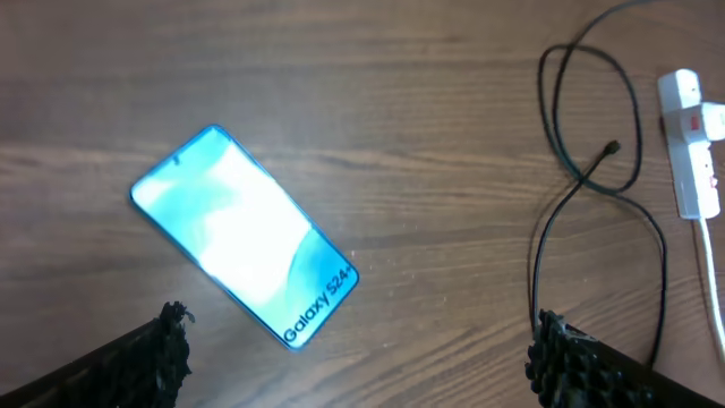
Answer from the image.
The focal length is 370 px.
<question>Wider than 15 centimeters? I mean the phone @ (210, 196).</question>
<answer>No</answer>
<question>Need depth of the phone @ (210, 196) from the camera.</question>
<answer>The depth is 24.8 centimeters.</answer>
